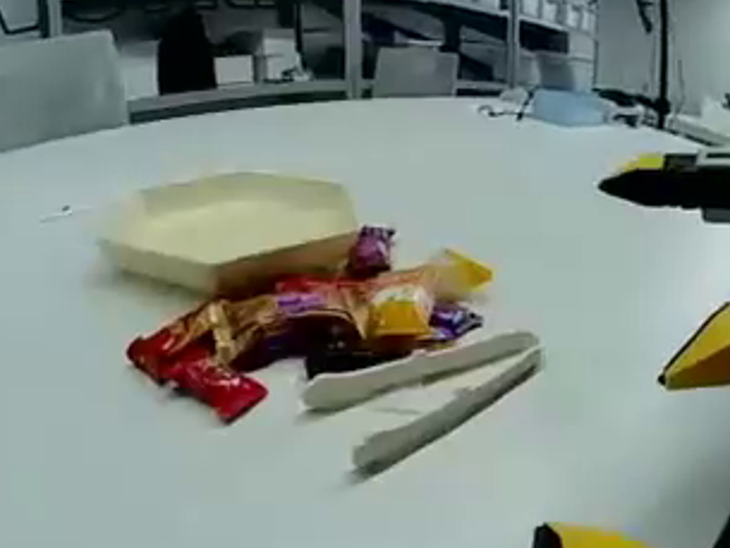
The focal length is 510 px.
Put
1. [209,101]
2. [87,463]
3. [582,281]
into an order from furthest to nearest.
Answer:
[209,101]
[582,281]
[87,463]

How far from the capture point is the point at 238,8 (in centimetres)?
252.6

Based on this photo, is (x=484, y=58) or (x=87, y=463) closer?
(x=87, y=463)

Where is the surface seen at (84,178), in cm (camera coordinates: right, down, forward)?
(-38.3, -14.2, 62.1)

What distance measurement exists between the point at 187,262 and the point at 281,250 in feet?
0.20

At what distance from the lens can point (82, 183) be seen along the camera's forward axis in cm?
60.2

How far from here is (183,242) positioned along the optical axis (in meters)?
0.40

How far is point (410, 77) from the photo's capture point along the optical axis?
2.49 meters

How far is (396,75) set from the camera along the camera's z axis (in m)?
2.47

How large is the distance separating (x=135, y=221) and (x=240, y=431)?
0.875 feet

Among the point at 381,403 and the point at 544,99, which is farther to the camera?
the point at 544,99

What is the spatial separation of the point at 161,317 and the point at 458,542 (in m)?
0.23

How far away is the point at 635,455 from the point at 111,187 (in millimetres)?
606

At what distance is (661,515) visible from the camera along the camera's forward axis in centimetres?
18.0

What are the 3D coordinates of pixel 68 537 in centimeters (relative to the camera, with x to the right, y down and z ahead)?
(-10.8, 10.1, 14.8)

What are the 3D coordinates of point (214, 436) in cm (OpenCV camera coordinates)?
(-6.6, 7.3, 21.1)

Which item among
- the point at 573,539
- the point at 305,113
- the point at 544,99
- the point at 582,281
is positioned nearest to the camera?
the point at 573,539

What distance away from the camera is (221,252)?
38.3cm

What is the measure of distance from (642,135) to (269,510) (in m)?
1.63

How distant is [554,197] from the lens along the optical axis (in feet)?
1.98

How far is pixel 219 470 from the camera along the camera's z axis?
193 millimetres

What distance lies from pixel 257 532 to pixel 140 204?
1.134 ft
